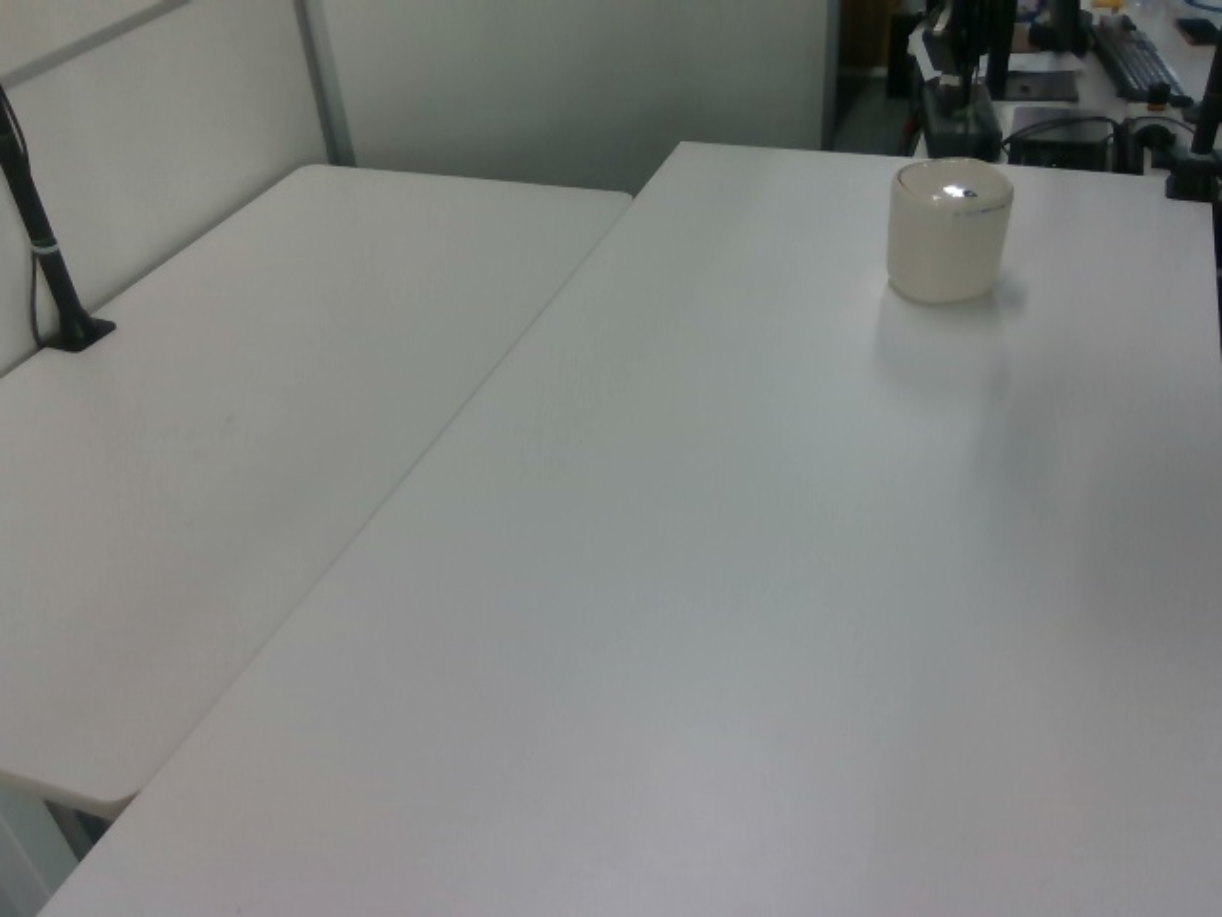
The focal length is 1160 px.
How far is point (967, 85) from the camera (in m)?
1.14
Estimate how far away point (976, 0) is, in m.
1.09
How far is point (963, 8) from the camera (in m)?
1.07
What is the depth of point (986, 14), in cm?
110.2
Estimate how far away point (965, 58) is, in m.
1.11
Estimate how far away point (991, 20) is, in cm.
113.1
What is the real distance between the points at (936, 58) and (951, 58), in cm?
1.7
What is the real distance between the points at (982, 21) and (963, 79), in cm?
5.4
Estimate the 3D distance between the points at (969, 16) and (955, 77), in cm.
6.1
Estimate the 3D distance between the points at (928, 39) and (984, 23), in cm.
7.2
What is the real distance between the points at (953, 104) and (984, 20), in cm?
8.1
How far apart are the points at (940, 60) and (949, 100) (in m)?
0.05
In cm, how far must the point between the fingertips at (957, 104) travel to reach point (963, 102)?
1.4
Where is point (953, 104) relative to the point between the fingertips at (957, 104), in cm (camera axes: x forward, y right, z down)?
-1.2, -0.7, 0.4
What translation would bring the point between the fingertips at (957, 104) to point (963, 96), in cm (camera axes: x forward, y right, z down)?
-1.7, 0.1, -0.2
